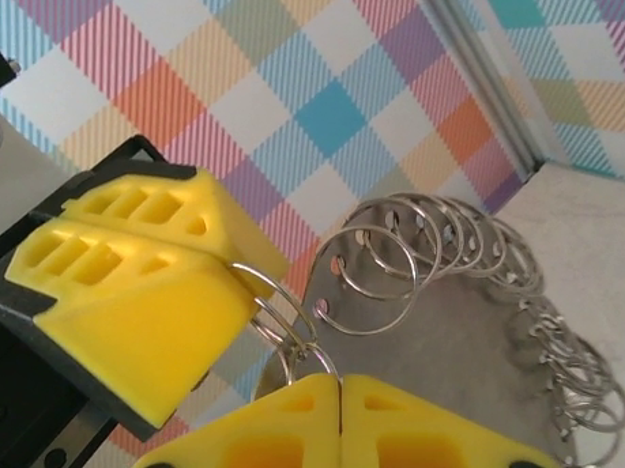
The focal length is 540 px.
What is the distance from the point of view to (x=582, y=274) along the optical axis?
690 mm

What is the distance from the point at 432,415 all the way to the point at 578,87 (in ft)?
2.505

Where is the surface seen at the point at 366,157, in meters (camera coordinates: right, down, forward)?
(0.086, -0.121, 0.833)

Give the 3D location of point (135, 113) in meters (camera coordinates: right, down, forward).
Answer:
(-0.230, -0.157, 0.695)

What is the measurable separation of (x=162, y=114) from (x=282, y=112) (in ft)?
0.545

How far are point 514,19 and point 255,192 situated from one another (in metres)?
0.438

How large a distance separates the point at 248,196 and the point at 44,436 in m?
0.638

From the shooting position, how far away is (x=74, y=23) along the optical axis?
2.105 ft

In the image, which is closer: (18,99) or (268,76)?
(18,99)

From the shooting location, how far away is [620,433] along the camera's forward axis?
52.0 centimetres

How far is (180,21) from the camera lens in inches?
26.82

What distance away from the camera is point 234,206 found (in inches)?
4.87

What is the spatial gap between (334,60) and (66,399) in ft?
2.257

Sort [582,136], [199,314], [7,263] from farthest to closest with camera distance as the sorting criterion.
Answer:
[582,136], [7,263], [199,314]

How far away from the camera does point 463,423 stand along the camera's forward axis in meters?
0.073

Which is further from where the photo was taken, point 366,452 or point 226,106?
point 226,106

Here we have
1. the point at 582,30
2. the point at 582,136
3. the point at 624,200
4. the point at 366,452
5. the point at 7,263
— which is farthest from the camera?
the point at 582,136

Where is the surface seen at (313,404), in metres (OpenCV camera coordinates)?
(0.000, 0.026, 0.082)

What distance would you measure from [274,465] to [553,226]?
0.795 meters

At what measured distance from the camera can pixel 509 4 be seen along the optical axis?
0.695 metres

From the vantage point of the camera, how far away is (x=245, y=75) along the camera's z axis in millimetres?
730

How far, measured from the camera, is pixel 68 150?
0.681 metres
